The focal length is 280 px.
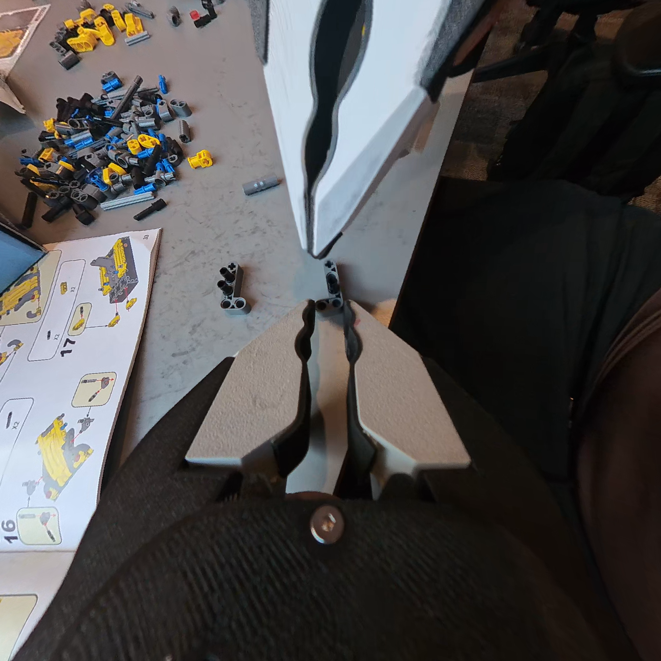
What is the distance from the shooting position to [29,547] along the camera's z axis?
13.2 centimetres

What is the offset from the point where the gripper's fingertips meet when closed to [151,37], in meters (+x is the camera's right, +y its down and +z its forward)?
(-0.173, -0.269, 0.117)

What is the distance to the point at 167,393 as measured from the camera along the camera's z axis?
15.2cm

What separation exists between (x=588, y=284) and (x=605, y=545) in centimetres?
17.8

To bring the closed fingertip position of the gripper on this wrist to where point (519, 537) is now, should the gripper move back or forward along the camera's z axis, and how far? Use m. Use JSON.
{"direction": "back", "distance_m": 0.101}

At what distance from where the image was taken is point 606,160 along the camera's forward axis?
1.852 feet

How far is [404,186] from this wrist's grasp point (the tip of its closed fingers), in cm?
9.3

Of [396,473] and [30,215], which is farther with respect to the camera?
[30,215]

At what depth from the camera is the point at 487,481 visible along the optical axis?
0.060 meters

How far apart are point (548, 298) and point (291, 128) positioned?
0.220 metres

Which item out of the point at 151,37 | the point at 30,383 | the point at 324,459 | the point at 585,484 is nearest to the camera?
the point at 324,459

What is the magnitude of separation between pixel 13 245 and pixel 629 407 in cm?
40.7

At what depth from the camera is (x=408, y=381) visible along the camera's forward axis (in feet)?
0.280

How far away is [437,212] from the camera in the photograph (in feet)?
0.861

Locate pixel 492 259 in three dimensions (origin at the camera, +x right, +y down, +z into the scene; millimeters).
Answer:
(134, -59, 230)

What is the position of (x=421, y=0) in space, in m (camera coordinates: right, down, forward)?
(0.023, -0.085, 0.071)

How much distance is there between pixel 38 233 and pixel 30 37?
28.6cm

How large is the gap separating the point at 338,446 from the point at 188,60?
1.139ft

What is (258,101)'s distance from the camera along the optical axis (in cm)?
21.9

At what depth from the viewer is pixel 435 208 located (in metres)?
0.267

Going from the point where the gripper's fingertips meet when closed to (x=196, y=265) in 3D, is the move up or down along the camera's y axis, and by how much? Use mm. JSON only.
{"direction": "up", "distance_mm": 26}

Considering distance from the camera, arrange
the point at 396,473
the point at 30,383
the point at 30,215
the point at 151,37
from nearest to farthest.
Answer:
the point at 396,473 < the point at 30,383 < the point at 30,215 < the point at 151,37

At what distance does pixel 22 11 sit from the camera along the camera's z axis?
32.2 cm

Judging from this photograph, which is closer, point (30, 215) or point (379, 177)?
point (379, 177)

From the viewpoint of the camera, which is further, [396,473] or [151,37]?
[151,37]

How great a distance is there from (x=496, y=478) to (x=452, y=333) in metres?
0.184

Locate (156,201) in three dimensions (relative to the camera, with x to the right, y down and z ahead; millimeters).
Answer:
(-125, -93, 199)
